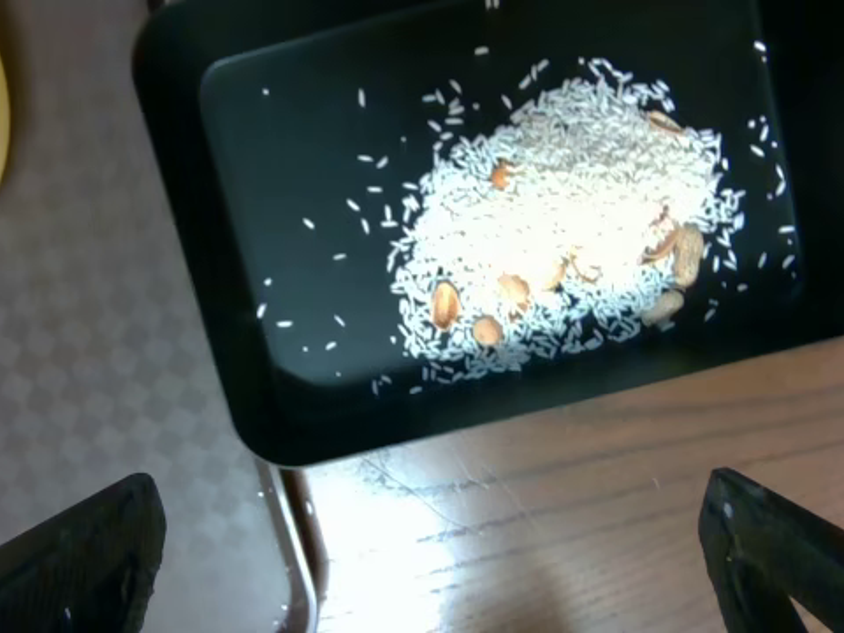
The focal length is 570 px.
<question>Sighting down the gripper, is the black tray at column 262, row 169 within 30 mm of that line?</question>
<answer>no</answer>
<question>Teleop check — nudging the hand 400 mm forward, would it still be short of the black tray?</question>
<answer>no</answer>
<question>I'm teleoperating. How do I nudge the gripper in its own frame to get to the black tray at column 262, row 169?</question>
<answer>72 mm left, 24 mm up, 187 mm forward</answer>
